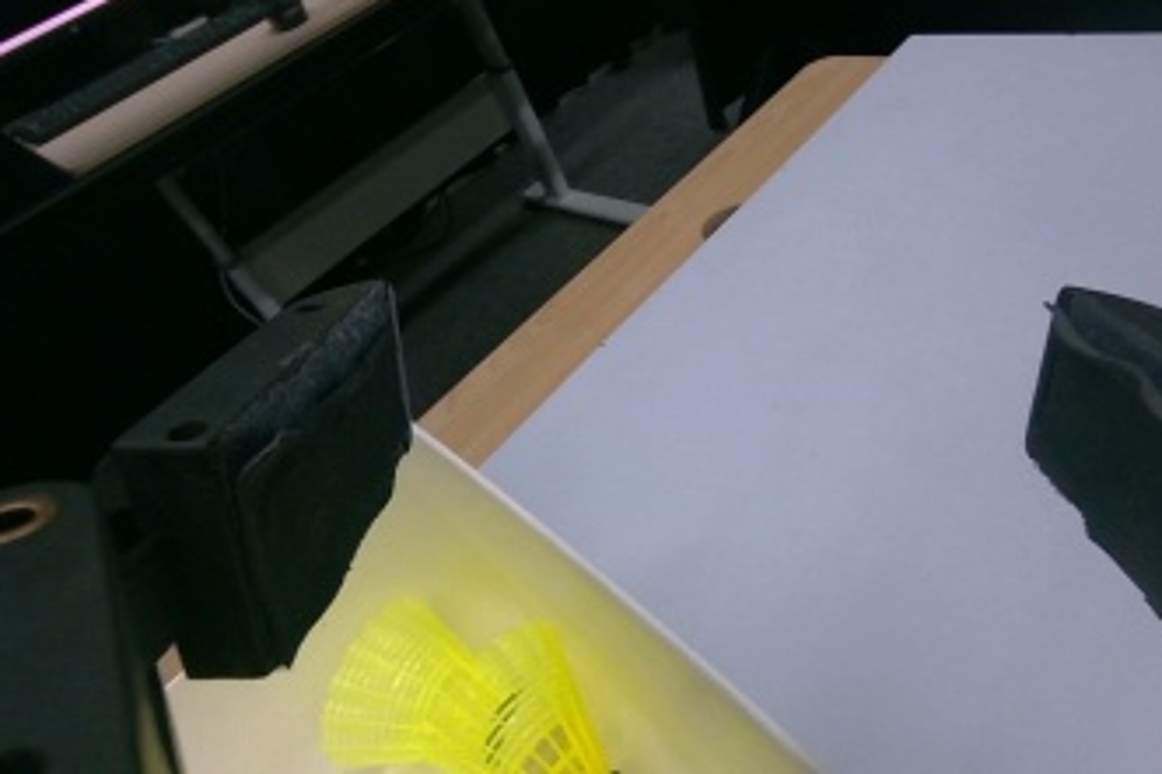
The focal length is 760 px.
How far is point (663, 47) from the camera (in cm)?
257.2
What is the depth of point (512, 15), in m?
2.044
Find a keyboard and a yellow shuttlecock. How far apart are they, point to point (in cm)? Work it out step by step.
Keyboard: pixel (183, 47), depth ≈ 123.8 cm
Yellow shuttlecock: pixel (449, 709), depth ≈ 27.5 cm
Offset across the image ≈ 95.4 cm
Depth offset = 123.8 - 27.5 = 96.3 cm
Straight-line distance = √(offset across the image² + depth offset²) = √(95.4² + 96.3²) = 135.6 cm
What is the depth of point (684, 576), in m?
0.333
